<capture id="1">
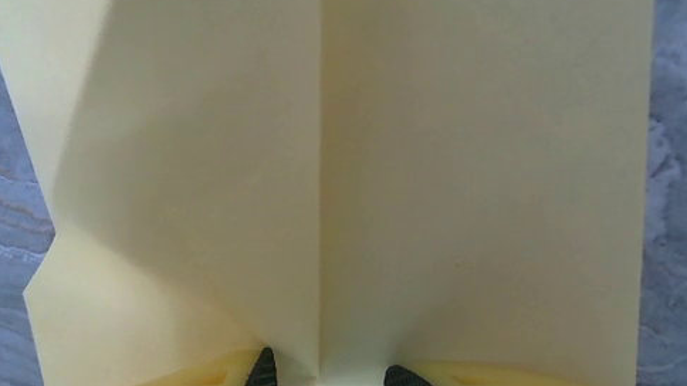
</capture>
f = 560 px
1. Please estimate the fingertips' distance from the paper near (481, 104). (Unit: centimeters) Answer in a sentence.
I'd put it at 5.1 cm.
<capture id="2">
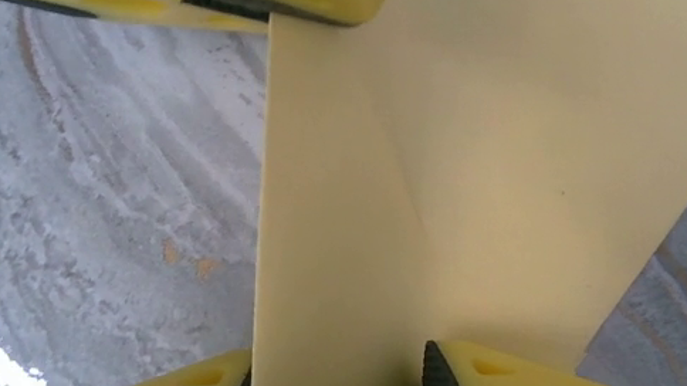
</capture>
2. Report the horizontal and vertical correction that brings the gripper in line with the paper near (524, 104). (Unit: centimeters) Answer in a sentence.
Correction is 3.6 cm to the right and 3.5 cm up.
